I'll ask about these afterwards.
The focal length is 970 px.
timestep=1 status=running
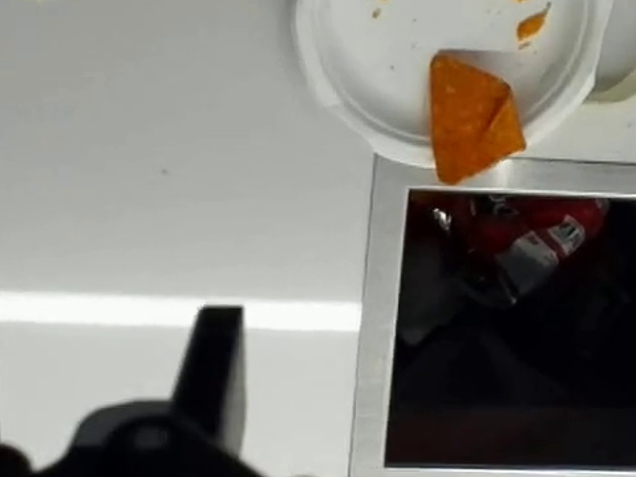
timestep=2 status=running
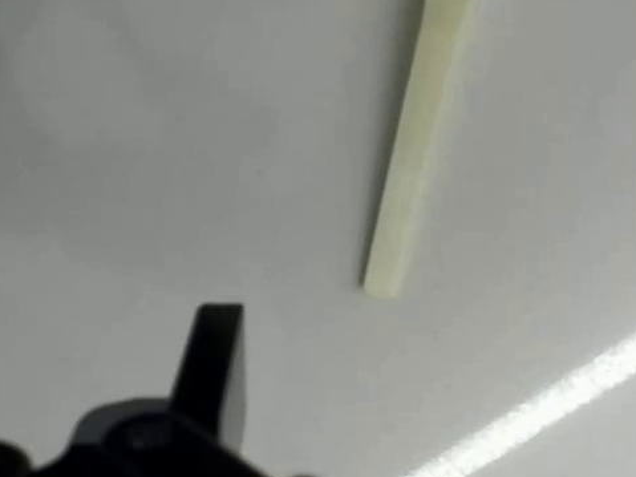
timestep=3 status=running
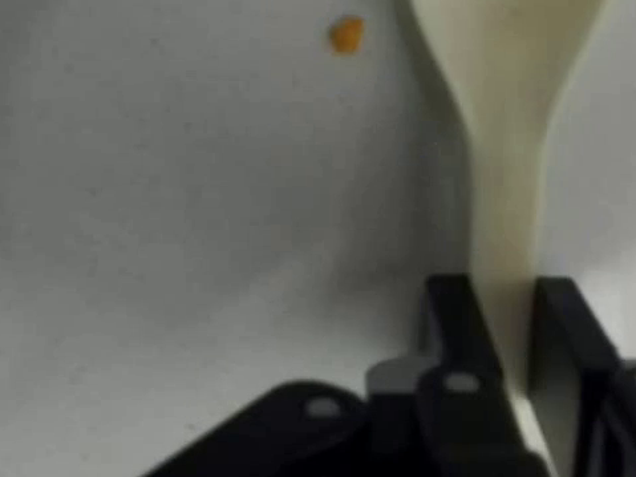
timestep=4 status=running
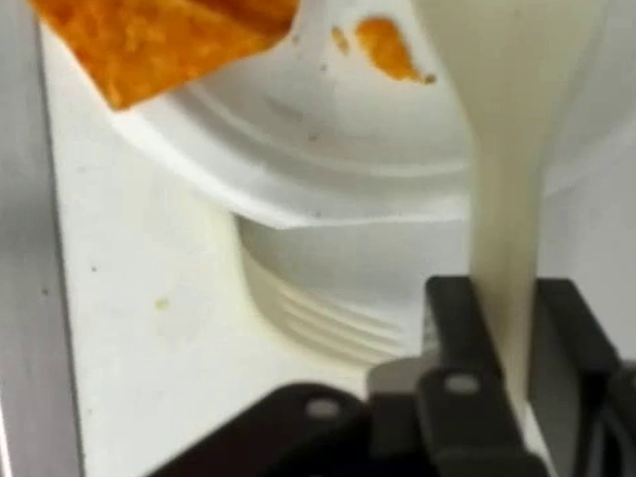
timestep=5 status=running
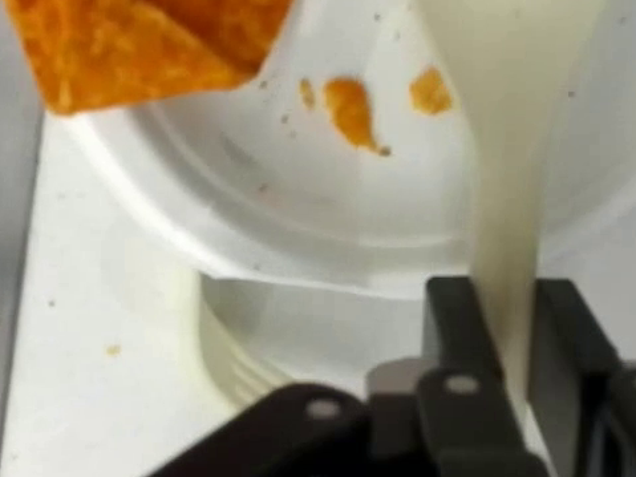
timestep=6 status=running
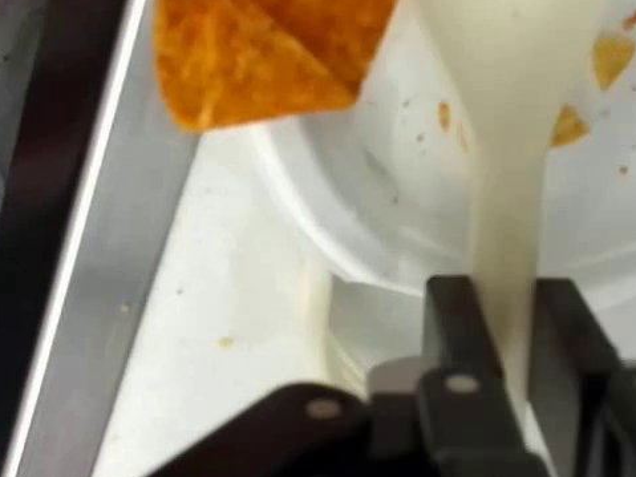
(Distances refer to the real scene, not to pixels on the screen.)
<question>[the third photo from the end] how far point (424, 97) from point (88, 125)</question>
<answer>roughly 6.6 centimeters</answer>
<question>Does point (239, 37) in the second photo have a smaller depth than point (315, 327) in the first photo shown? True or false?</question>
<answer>true</answer>
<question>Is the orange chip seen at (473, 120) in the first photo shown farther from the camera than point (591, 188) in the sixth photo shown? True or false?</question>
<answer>true</answer>
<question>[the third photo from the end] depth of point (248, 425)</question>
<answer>roughly 11.7 centimeters</answer>
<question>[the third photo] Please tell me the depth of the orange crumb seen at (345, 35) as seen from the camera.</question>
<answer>roughly 16.1 centimeters</answer>
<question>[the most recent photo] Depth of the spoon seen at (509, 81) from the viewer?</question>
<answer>roughly 16.8 centimeters</answer>
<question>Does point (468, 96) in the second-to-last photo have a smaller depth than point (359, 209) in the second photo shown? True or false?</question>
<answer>true</answer>
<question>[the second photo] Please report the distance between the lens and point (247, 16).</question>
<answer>roughly 27.2 centimeters</answer>
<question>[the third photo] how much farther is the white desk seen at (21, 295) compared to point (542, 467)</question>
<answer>roughly 6.1 centimeters</answer>
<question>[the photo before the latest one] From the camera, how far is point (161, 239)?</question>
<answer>roughly 17.3 centimeters</answer>
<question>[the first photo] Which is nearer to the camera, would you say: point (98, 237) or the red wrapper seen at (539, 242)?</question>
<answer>point (98, 237)</answer>
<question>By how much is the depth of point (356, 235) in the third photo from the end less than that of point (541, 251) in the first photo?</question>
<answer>51.8 centimeters</answer>
